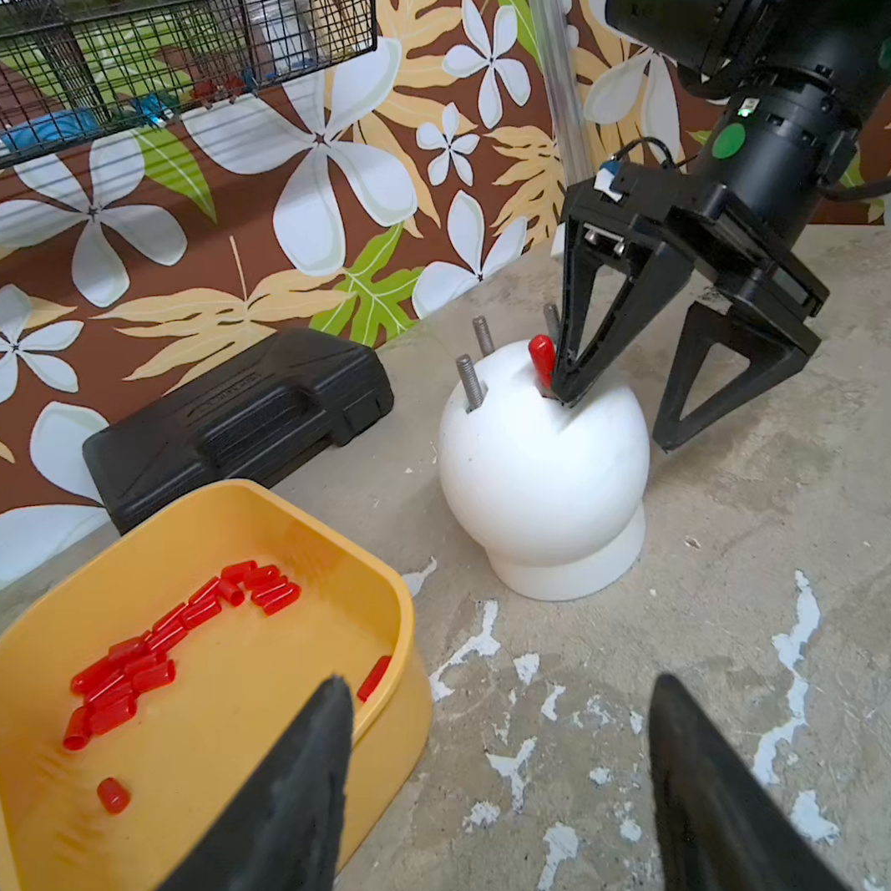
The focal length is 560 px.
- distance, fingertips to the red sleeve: 18.9 centimeters
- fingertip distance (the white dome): 17.2 centimeters
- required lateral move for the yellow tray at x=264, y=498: left
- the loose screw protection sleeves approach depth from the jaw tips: 16.6 centimeters
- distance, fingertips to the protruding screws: 19.5 centimeters
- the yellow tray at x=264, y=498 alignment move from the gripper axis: left 14.9 centimeters and down 12.6 centimeters
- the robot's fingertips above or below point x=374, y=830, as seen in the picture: above
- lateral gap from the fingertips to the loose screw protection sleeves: left 21.6 centimeters
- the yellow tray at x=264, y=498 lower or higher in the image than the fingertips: higher
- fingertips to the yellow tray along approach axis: 22.2 centimeters
